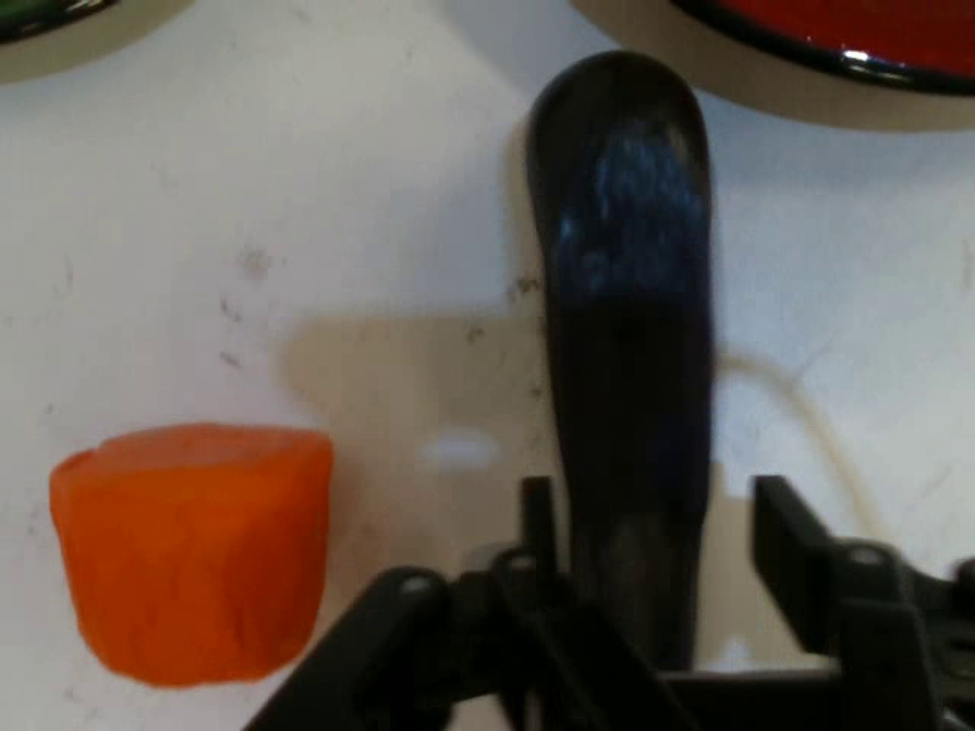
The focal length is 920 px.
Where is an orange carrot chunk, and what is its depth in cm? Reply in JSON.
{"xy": [195, 553], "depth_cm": 19.1}
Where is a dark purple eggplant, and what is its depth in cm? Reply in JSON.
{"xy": [626, 335], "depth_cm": 19.7}
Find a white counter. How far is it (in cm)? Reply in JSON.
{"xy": [381, 198], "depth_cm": 23.9}
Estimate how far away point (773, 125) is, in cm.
23.3
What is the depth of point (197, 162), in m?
0.24
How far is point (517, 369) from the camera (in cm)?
23.6
